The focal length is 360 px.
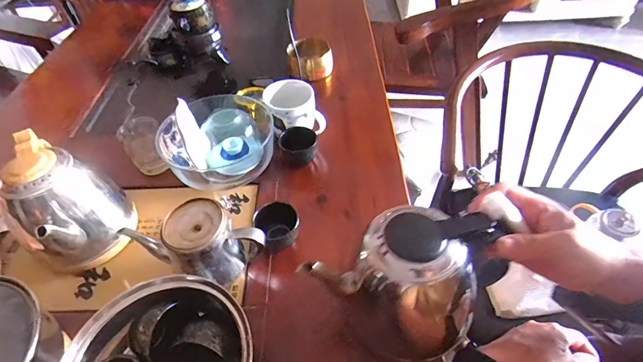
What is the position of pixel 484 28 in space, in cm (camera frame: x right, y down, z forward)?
(62.7, -58.8, 137.0)

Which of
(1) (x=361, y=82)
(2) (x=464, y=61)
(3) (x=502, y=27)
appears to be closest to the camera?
(1) (x=361, y=82)

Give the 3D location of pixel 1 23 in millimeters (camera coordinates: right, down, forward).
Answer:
(-1250, -616, 1388)

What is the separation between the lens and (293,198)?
0.548 metres

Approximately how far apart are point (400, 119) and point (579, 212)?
2.031ft

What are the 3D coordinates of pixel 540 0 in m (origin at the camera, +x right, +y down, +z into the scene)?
(1.443, -1.188, 2.338)

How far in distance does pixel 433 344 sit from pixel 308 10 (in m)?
0.877

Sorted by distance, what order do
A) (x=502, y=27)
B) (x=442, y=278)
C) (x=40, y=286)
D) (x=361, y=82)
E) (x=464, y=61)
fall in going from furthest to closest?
(x=502, y=27)
(x=464, y=61)
(x=361, y=82)
(x=40, y=286)
(x=442, y=278)

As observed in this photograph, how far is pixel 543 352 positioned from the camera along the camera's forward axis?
0.358 m

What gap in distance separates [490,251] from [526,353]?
12.4 cm

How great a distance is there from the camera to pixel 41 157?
42.2 centimetres

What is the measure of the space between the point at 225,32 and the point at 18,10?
1923 millimetres

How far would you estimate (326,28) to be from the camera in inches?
34.99

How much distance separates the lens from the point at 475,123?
2.700 ft

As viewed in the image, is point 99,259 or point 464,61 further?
point 464,61

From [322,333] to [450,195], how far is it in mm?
612

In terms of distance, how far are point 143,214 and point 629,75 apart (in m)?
1.023

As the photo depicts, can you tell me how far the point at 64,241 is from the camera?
0.409 meters

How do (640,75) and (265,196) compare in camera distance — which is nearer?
(265,196)

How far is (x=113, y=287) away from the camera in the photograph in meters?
0.520

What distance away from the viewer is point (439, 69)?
1.209 m

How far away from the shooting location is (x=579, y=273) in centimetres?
31.3

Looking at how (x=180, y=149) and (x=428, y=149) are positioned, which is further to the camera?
(x=428, y=149)
